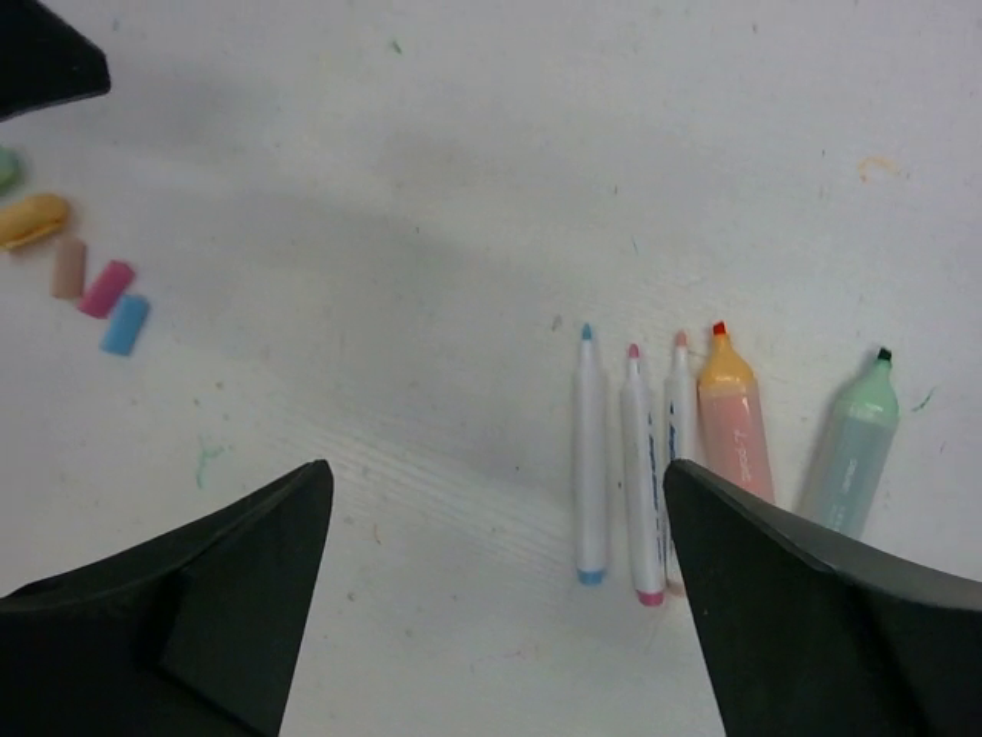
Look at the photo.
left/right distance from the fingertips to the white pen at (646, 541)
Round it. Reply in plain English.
Measured left/right from the fingertips, the white pen at (646, 541) sits 6 centimetres right.
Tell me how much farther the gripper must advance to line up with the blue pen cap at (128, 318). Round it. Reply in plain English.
Looking down the gripper's axis, the fingertips are behind the blue pen cap at (128, 318) by 14 centimetres.
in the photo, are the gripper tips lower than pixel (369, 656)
No.
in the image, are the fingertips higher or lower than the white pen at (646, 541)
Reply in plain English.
The fingertips are higher in the image.
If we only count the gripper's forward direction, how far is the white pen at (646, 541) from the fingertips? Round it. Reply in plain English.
The approach-axis offset between the TCP and the white pen at (646, 541) is 3 centimetres.
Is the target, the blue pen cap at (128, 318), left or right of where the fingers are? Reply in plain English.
The lateral correction needed for the blue pen cap at (128, 318) is to the left.
